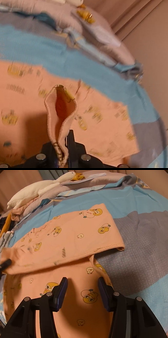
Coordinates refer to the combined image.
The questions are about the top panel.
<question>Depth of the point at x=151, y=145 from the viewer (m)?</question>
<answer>Somewhere near 0.403 meters.</answer>
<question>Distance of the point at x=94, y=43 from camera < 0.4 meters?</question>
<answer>No.</answer>
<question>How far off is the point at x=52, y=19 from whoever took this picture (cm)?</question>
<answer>About 41.0 centimeters from the camera.</answer>
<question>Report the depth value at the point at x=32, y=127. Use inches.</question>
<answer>Around 6.3 inches.</answer>
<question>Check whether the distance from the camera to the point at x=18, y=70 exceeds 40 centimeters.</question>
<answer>No.</answer>
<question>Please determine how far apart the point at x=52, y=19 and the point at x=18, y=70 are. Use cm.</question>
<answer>I get 30.6 centimeters.</answer>
